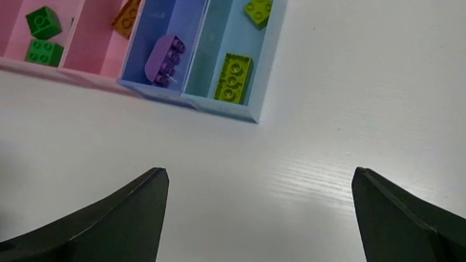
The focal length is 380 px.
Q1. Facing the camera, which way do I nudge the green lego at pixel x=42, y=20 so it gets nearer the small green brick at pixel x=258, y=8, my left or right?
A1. left

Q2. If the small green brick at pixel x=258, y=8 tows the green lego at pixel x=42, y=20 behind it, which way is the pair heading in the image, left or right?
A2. right

